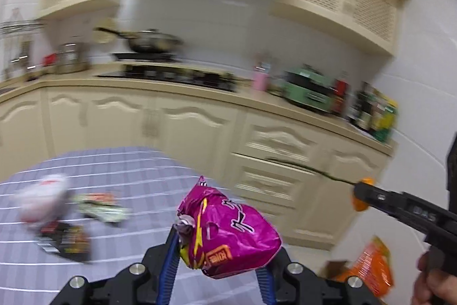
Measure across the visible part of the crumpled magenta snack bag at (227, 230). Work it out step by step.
True span ~ 3.8 cm
Opposite edges: (202, 272), (244, 204)
Apparent span = sqrt((244 - 202)**2 + (272 - 204)**2) = 80 px
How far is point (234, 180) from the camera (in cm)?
100.5
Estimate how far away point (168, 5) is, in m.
1.03
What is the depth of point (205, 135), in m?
0.91
